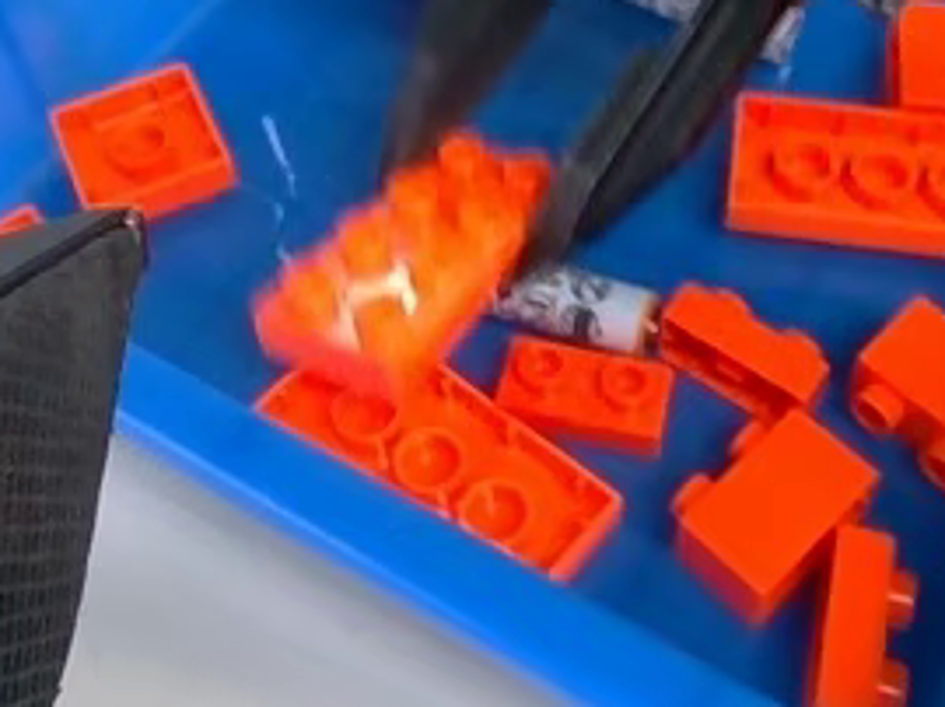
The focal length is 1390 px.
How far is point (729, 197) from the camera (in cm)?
26.1
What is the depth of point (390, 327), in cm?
22.8
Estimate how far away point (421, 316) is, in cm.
23.0
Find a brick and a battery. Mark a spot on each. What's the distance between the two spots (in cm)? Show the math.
Brick: pixel (397, 257), depth ≈ 23.7 cm
Battery: pixel (575, 309), depth ≈ 25.0 cm
Difference across the image ≈ 3.3 cm
Depth difference = 25.0 − 23.7 = 1.3 cm
Distance = √(difference across the image² + depth difference²) = √(3.3² + 1.3²) = 3.5 cm
